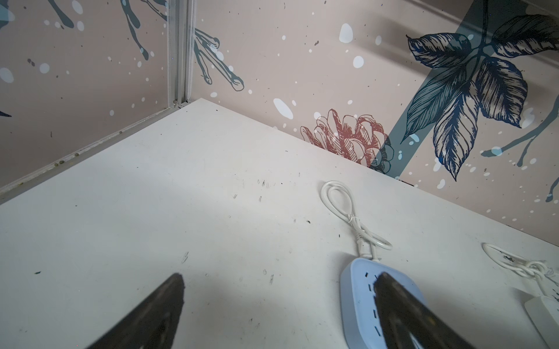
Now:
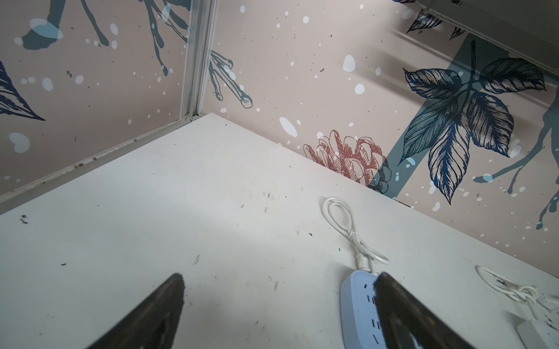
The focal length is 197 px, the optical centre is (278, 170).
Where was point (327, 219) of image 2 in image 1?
[326, 204]
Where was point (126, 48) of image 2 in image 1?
[95, 29]
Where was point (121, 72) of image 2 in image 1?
[93, 58]
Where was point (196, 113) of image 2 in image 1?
[184, 100]
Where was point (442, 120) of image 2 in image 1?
[448, 91]
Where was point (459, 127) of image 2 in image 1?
[467, 98]
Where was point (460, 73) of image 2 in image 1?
[470, 37]
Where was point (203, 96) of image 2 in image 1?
[190, 81]
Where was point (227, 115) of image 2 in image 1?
[218, 100]
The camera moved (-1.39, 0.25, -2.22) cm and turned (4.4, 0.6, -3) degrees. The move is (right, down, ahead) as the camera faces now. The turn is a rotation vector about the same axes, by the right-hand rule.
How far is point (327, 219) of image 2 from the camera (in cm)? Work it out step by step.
Same point in image 1: (326, 204)
Lens distortion: small
Corrected for the turn = (326, 204) rotated by (-4.4, -0.6, 3) degrees = (322, 222)
Parallax in x = 322 - 327 = -5 px, too small to triangulate
Depth by eye ~ 37.5 cm
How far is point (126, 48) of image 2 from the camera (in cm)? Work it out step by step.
Same point in image 1: (95, 29)
Lens distortion: small, but non-square pixels can throw off triangulation
Depth by eye ~ 33.2 cm
